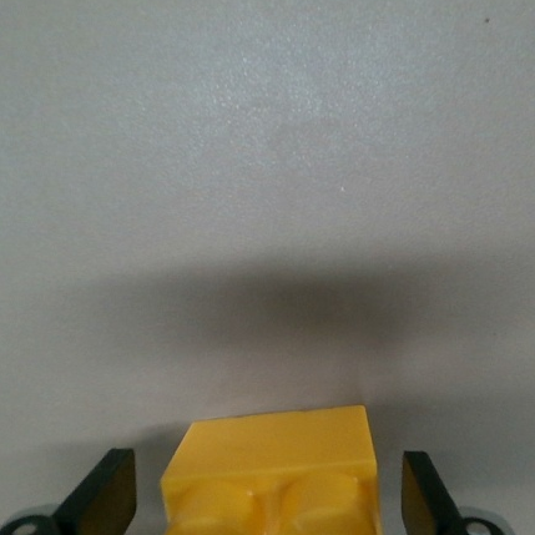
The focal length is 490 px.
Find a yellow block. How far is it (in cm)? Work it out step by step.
Position in the image: (272, 475)
Endpoints: (161, 490), (378, 490)
Span in pixels = 378 − 161 = 217 px
True span ≈ 6.0 cm
Depth = focal length × true span ÷ span in pixels = 490 × 6.0 ÷ 217 = 13.5 cm
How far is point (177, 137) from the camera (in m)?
0.156
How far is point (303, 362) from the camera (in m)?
0.168
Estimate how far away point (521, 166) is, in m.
0.156
